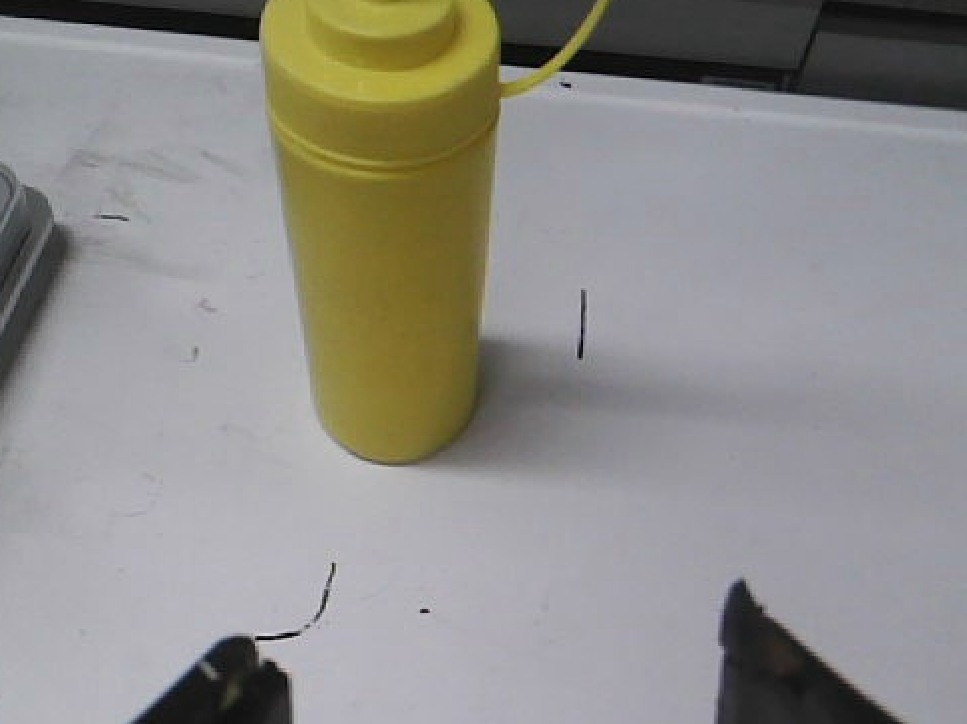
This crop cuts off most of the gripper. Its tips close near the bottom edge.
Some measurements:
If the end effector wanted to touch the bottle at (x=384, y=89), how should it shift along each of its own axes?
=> 27 mm left / 64 mm up / 152 mm forward
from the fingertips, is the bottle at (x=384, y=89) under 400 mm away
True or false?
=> true
